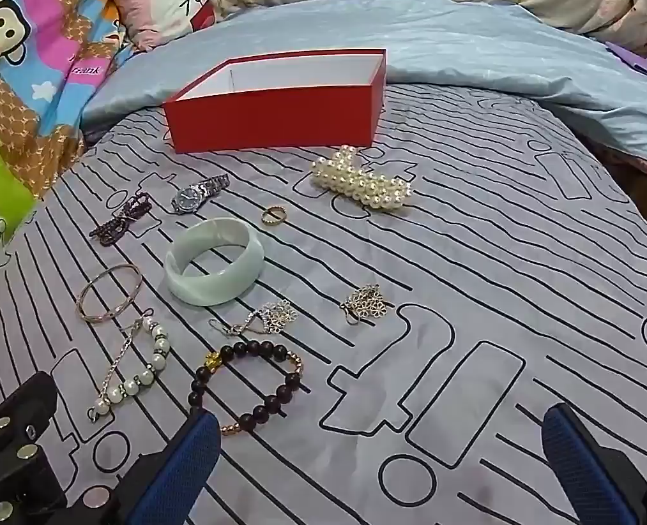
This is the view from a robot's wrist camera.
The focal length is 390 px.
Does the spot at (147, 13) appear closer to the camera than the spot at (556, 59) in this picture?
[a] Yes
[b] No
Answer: b
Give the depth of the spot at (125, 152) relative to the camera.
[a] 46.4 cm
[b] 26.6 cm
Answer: a
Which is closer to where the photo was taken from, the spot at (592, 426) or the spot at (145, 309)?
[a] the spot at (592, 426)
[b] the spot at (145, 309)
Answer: a
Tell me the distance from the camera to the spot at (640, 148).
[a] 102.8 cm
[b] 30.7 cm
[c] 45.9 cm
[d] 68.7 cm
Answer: c
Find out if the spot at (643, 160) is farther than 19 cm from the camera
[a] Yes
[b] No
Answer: a
